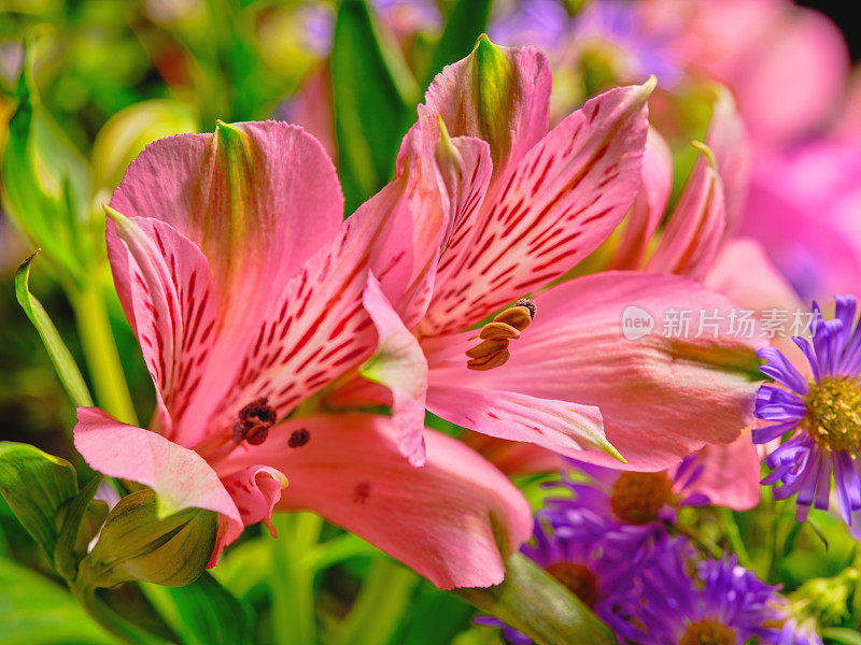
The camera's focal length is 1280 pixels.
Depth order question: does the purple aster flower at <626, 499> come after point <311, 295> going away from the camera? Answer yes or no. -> Yes
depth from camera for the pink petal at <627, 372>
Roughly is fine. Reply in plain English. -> The camera is separated from the pink petal at <627, 372> by 155mm.
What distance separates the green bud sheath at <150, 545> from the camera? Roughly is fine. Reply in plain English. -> The green bud sheath at <150, 545> is at a depth of 139mm.
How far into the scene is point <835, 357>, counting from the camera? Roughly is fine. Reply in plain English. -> Measured from the camera, point <835, 357> is 158mm away.
